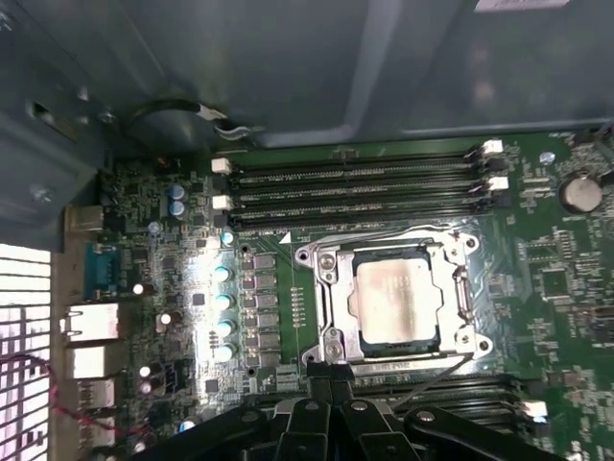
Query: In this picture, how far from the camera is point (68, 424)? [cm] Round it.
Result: 18 centimeters
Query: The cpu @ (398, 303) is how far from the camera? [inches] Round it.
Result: 8 inches
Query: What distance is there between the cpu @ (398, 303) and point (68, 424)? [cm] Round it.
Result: 17 centimeters
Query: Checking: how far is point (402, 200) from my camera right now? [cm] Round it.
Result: 22 centimeters
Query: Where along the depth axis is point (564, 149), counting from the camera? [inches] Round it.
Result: 9 inches
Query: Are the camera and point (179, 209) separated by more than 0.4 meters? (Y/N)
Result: N
